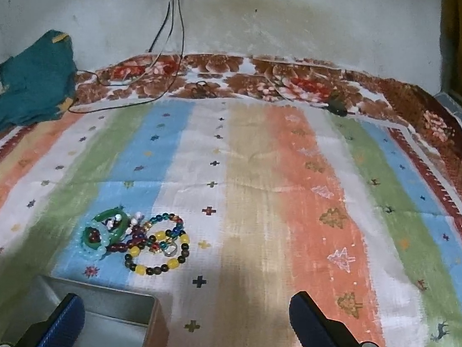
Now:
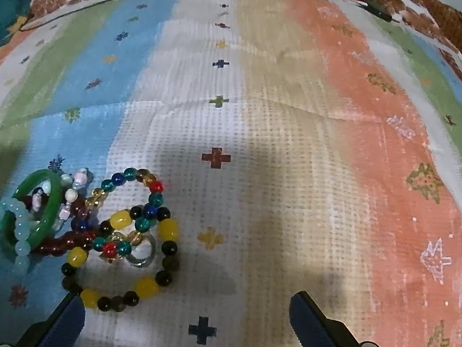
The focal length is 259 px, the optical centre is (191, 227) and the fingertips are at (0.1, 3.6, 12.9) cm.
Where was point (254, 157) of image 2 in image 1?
[227, 211]
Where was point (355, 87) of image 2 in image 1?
[295, 171]
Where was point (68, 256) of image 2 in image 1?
[129, 251]
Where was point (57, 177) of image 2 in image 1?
[124, 214]
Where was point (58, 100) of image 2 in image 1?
[116, 174]
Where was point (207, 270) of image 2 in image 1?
[202, 257]
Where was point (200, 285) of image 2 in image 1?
[198, 263]
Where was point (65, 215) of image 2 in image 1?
[128, 231]
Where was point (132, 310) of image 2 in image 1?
[164, 273]
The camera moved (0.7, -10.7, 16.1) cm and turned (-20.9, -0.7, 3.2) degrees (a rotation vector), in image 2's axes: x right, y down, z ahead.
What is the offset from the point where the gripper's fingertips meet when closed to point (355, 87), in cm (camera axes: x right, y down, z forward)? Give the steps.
In image 1: (295, 171)
Lens distortion: too large to triangulate
Depth by eye ≈ 20.3 cm
Right of the camera ≈ 17.4 cm
Down from the camera ≈ -14.8 cm
From the fingertips = (right, down, depth) - fingertips = (17.4, -14.8, 20.3) - (0.1, 3.6, 12.9) = (17.3, -18.4, 7.4) cm
Would closing now pinch that exact spot? no
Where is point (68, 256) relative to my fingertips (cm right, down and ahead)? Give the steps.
In image 1: (129, 251)
Lens distortion: significant, but it mostly cancels in the depth
With the camera's turn undone = (129, 251) rotated by (20.9, 0.7, -3.2) degrees = (129, 158)
Parallax in y = 158 - 256 = -98 px
Pixels from centre = 158 - 227 = -69 px
Depth = (focal length · move down - pixels from centre · move ahead) / parallax = (259 · (-10.7) - (-69) · 16.1) / (-98) = (-2771.3 - (-1110.9)) / (-98) = -1660.4 / (-98) = 16.9 cm
Right of the camera ≈ -8.8 cm
Down from the camera ≈ 2.1 cm
From the fingertips = (right, down, depth) - fingertips = (-8.8, 2.1, 16.9) - (0.1, 3.6, 12.9) = (-8.9, -1.5, 4.0) cm
Would closing now pinch that exact spot? no
